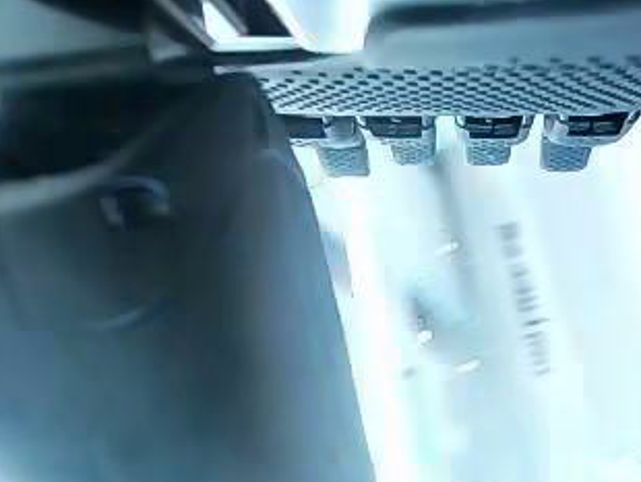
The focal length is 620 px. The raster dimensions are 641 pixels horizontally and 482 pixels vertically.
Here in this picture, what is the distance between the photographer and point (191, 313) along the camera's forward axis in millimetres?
53

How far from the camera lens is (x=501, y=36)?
0.06m

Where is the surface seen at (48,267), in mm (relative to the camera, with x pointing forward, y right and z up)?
(49, -19, -2)

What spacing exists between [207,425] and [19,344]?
0.049 feet

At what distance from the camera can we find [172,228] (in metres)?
0.05

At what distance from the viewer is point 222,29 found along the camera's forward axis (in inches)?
2.36

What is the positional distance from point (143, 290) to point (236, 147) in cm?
1.4

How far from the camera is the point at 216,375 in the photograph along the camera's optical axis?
2.16 inches

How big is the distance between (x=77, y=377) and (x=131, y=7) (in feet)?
0.09

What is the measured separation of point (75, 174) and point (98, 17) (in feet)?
0.04

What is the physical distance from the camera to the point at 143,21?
0.05 metres

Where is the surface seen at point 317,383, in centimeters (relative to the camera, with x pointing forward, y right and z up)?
(6.3, 0.0, -1.4)

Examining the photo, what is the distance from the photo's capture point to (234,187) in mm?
56

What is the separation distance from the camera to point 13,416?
0.177 feet

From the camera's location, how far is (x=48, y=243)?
0.160 ft

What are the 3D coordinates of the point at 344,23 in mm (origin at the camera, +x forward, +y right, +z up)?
(58, 2, 19)

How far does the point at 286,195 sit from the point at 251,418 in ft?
0.07
